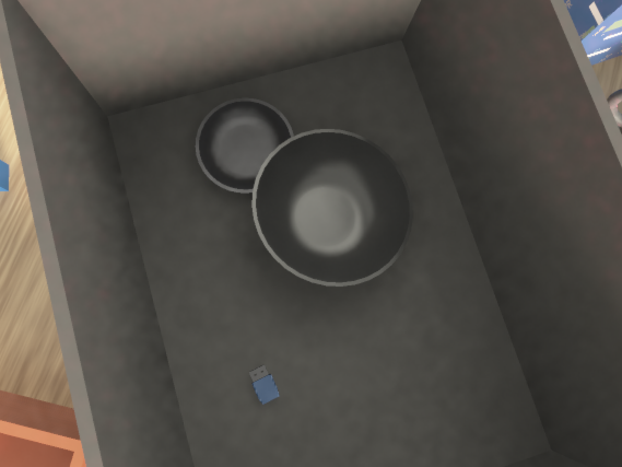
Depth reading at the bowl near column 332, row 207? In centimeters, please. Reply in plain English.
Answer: Its depth is about 49.4 cm.
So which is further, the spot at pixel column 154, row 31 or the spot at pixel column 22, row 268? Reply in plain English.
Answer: My answer is the spot at pixel column 22, row 268.
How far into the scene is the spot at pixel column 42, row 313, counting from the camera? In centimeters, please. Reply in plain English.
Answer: It's roughly 47.1 cm from the lens.
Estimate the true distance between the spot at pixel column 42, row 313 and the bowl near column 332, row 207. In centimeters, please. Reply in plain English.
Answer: Approximately 26.4 cm.
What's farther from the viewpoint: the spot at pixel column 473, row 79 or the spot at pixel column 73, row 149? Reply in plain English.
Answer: The spot at pixel column 473, row 79, by depth.
